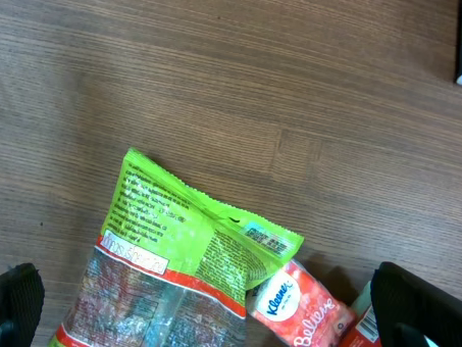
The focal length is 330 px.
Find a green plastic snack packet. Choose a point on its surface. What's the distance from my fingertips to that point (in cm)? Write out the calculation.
Where the fingertips would meet: at (205, 281), depth: about 9.5 cm
Green plastic snack packet: at (189, 250), depth: about 22.2 cm
Forward = object depth - fingertip depth = 22.2 - 9.5 = 12.7 cm
Right of the fingertips: about -1.2 cm
Down from the fingertips: about 2.4 cm
Total distance = sqrt(forward^2 + right^2 + down^2) = sqrt(12.7^2 + (-1.2)^2 + 2.4^2) = 13.0 cm
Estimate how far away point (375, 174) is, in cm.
29.0
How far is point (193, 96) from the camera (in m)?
0.266
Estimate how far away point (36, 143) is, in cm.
24.6
